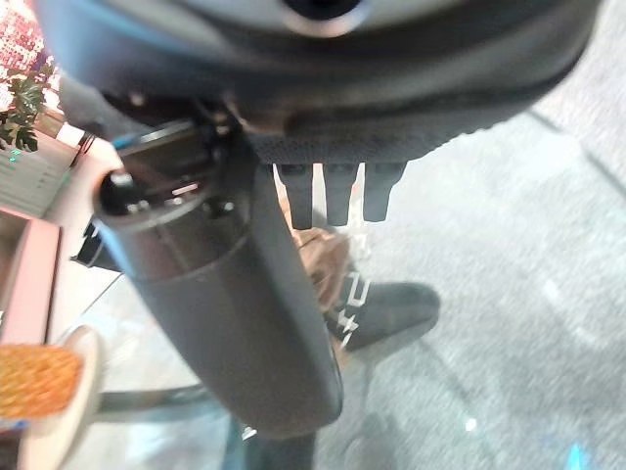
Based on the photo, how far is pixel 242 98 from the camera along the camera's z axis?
52 mm

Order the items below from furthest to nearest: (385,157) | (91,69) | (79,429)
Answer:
(79,429), (385,157), (91,69)

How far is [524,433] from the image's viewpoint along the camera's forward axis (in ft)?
0.567

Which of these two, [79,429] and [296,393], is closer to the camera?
[296,393]

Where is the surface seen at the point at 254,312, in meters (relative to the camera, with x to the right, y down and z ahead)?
(-0.013, 0.016, 0.067)

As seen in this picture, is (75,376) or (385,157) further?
(75,376)

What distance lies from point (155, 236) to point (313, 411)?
69 mm

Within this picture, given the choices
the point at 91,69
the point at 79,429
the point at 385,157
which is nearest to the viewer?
the point at 91,69

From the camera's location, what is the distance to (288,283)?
0.073 meters

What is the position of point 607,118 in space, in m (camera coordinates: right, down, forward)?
(0.474, -0.200, 0.469)

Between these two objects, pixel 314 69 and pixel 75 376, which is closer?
pixel 314 69

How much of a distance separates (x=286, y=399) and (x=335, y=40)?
0.274 ft

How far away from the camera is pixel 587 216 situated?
1.467ft

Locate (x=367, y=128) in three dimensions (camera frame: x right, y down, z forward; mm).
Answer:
(11, -23, 58)

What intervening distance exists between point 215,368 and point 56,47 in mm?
68

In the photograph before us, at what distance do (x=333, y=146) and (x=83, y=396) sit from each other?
0.500 meters

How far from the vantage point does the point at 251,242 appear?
6.0 cm

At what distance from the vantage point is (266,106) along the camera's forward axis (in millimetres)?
54

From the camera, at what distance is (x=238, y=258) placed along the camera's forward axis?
6.0 cm

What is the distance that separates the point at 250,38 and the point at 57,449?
0.542 meters

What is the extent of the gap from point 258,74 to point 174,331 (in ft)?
0.181

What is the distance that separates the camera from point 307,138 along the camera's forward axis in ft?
0.202

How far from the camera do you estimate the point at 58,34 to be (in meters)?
0.042
